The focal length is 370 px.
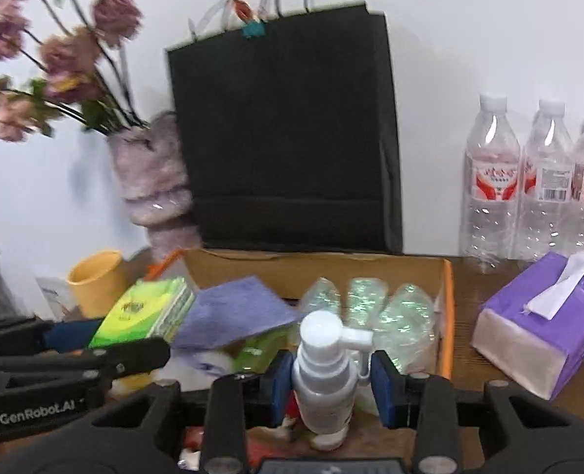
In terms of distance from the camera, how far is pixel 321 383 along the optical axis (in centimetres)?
11.3

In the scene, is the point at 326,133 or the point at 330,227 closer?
the point at 326,133

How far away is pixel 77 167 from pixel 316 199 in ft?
2.027

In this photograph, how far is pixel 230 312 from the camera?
350 mm

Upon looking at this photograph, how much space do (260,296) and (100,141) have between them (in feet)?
1.688

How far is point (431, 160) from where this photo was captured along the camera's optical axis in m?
0.432

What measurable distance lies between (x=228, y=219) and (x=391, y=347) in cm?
26.3

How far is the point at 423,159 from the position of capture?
1.426 ft

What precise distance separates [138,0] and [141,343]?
567 mm

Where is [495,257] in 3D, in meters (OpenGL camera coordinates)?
(0.258, -0.023, -0.414)

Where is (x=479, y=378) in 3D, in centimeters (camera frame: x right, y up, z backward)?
(16.7, -12.5, -27.7)

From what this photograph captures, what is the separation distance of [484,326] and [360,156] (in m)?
0.198

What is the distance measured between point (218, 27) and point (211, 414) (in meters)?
0.504

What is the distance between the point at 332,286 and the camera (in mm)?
351

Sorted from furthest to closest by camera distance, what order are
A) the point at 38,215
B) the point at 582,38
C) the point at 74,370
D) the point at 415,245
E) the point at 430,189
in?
the point at 38,215 → the point at 415,245 → the point at 430,189 → the point at 582,38 → the point at 74,370

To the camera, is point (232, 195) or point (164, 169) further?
point (164, 169)

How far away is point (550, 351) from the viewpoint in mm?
217

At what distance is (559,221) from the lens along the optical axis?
13.65 inches

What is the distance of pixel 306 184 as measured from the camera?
38.6 cm

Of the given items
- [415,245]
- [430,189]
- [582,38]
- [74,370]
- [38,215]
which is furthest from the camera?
[38,215]

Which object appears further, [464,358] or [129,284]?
[129,284]

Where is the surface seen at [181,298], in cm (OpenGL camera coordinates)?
(-6.8, -3.6, -21.2)

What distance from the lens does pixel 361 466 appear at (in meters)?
0.052
